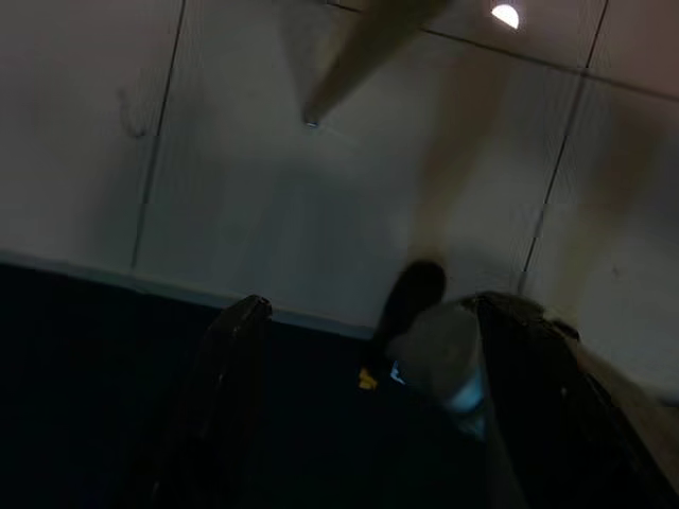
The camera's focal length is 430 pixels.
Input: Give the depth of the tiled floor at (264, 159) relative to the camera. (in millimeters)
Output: About 593 millimeters.
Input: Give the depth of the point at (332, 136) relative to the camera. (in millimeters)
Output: About 594 millimeters.
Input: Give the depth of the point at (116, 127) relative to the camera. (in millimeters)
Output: About 581 millimeters.
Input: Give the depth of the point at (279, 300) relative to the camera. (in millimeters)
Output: About 613 millimeters.
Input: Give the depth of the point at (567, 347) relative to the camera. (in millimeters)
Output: About 83 millimeters.
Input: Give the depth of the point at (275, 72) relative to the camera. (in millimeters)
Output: About 579 millimeters.
